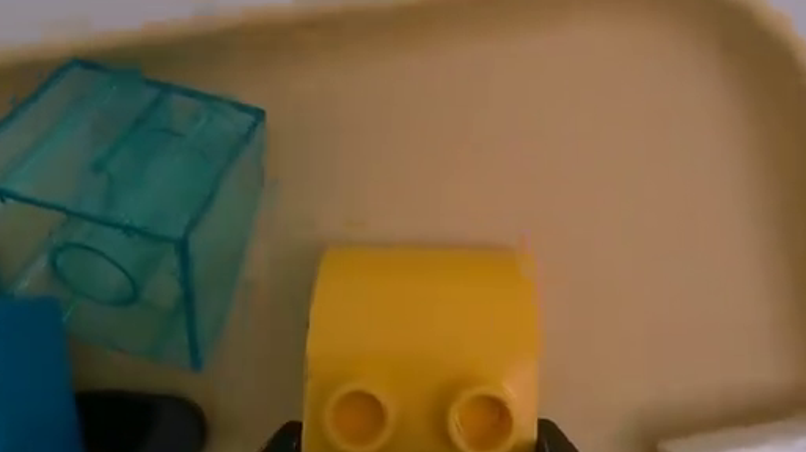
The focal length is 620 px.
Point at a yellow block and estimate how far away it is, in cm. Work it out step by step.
Location: (418, 433)
Opposite edges: (304, 425), (534, 429)
Span in pixels = √((534 − 304)² + (429 − 425)²) = 230 px
Actual span ≈ 3.1 cm
Distance = focal length × actual span / span in pixels = 620 × 3.1 / 230 = 8.4 cm
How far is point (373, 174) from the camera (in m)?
0.106
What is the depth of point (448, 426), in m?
0.081
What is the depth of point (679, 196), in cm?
10.6
